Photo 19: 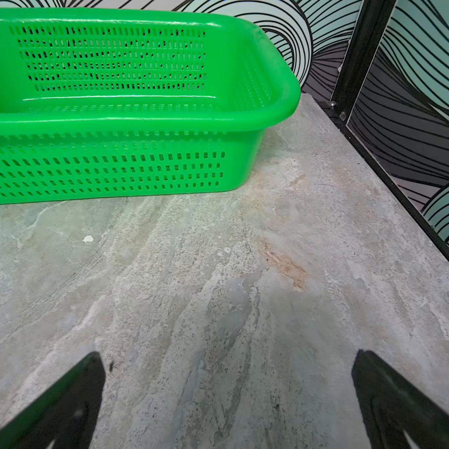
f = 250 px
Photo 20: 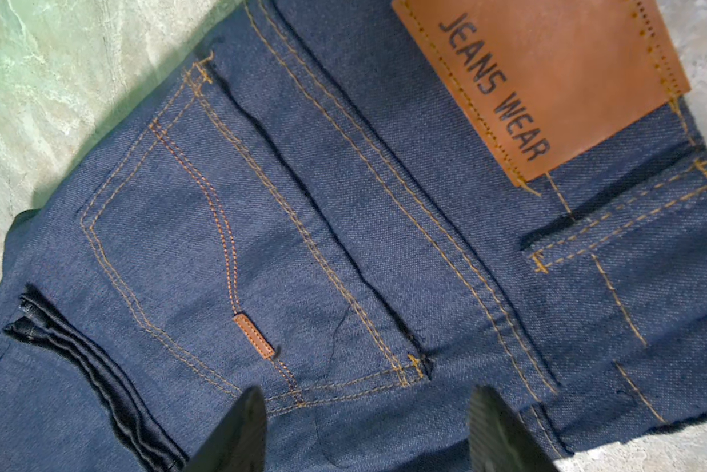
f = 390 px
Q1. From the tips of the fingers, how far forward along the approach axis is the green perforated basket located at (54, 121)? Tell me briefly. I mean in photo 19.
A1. 104 mm.

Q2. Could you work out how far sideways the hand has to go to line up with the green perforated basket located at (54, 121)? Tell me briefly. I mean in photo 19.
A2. Something like 106 mm to the left.

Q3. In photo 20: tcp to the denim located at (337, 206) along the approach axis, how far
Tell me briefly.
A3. Approximately 72 mm.

